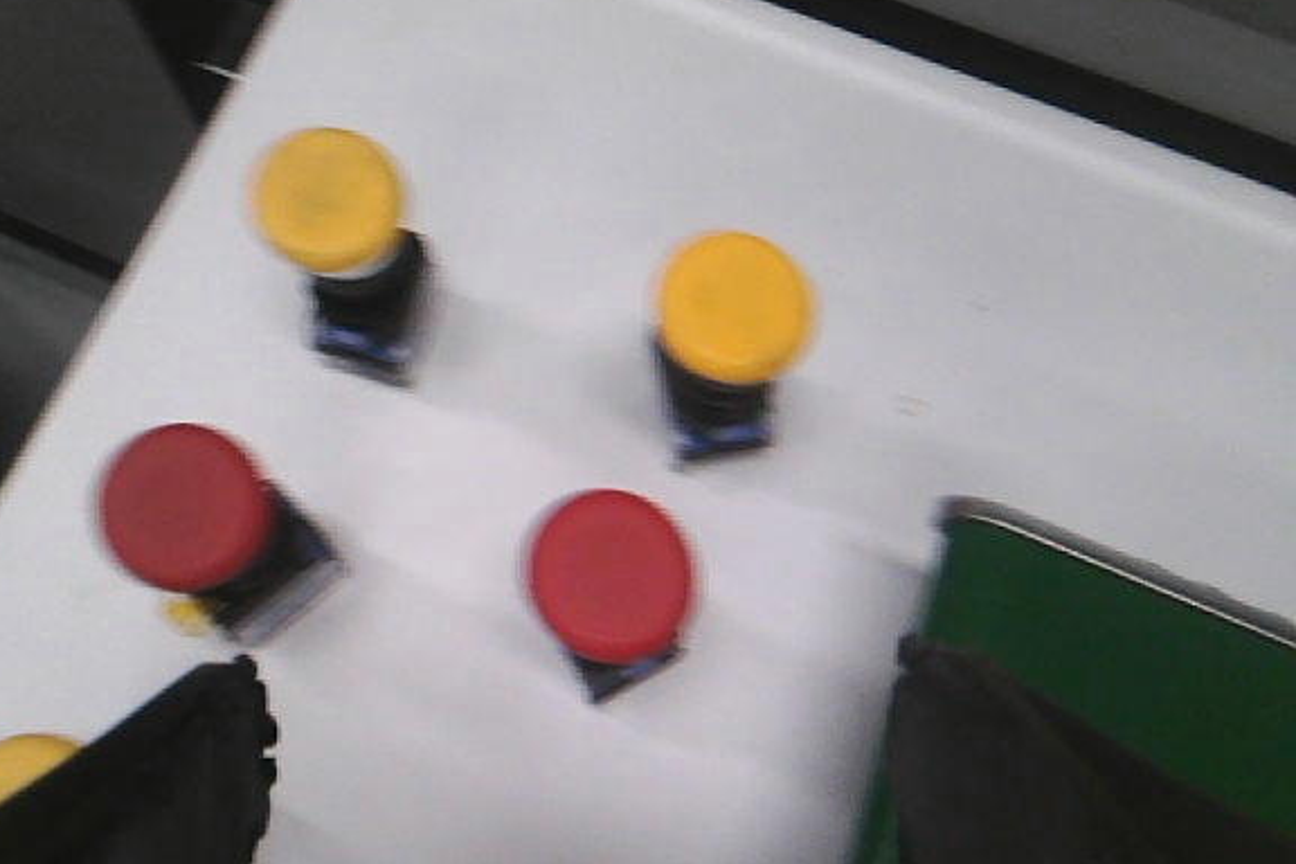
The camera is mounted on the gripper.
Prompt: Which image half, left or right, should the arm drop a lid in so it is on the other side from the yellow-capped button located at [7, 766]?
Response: right

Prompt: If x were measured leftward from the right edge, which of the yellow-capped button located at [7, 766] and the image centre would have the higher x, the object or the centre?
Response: the object

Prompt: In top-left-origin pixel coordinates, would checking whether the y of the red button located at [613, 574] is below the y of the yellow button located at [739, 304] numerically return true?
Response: no

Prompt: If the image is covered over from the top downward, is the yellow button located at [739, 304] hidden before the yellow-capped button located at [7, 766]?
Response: yes

